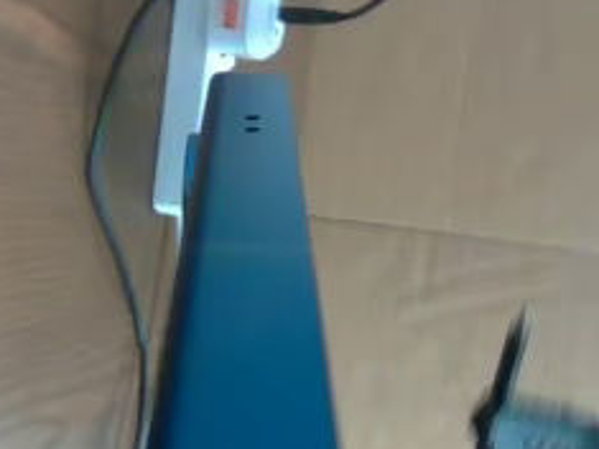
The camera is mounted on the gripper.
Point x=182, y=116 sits five hundred one millimetres from the camera.
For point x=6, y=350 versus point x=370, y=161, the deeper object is point x=370, y=161.
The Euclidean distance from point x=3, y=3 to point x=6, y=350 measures one hundred forty-nine millimetres.
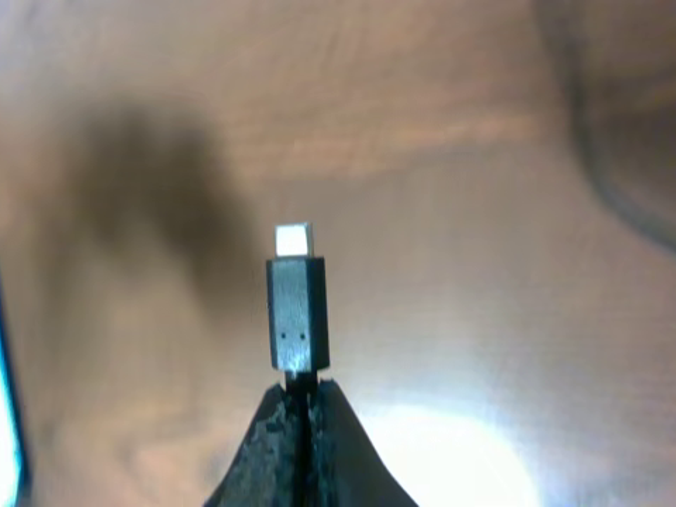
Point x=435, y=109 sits two hundred ninety-eight millimetres from the camera.
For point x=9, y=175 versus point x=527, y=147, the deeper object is point x=9, y=175.
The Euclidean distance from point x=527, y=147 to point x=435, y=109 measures sixty millimetres.
